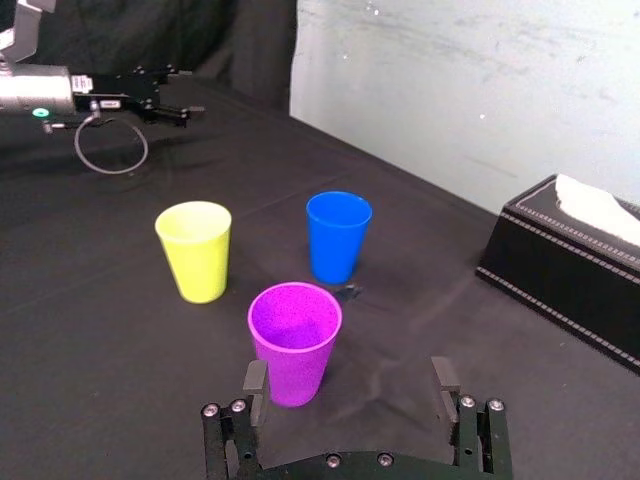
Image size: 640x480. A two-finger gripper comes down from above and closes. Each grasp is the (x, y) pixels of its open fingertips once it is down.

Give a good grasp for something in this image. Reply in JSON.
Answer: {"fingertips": [[148, 253], [244, 242]]}

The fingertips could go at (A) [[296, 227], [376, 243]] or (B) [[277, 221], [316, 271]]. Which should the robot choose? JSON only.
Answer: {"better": "A", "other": "slips"}

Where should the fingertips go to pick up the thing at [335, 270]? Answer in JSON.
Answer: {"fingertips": [[295, 227], [377, 238]]}

